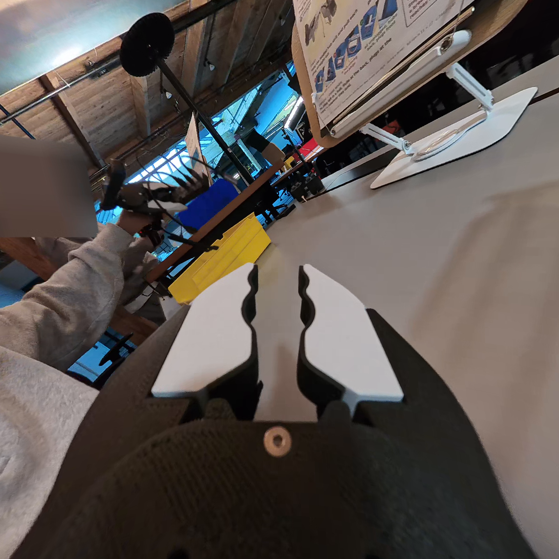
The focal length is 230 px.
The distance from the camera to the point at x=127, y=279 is 118.0 centimetres.
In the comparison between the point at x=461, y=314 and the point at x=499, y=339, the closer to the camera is the point at x=499, y=339.
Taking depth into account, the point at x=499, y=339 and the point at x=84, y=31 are 299.1 centimetres apart.
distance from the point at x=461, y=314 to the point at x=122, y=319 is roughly 209.1 centimetres
